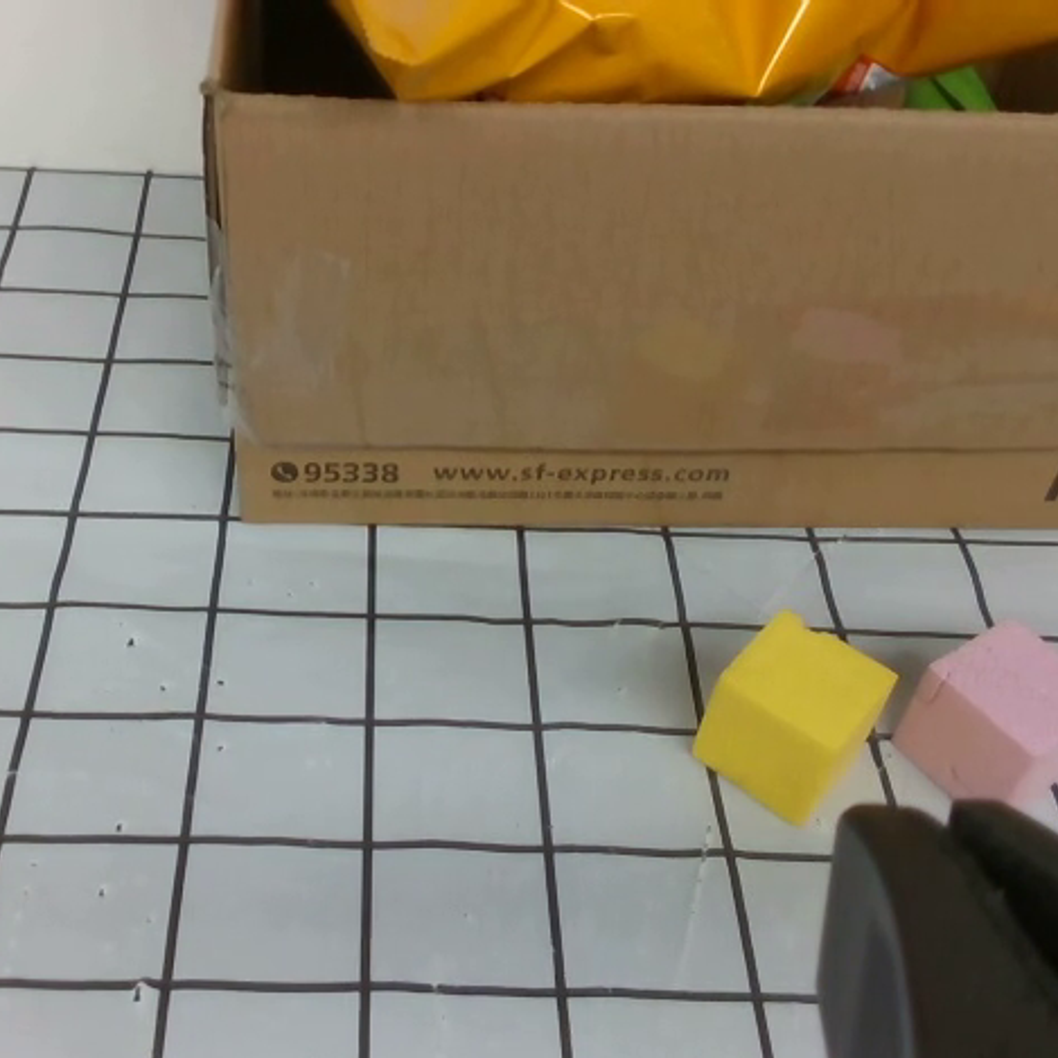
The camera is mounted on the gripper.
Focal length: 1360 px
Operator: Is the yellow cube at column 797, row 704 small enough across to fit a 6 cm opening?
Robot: Yes
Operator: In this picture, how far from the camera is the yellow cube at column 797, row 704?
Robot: About 0.366 m
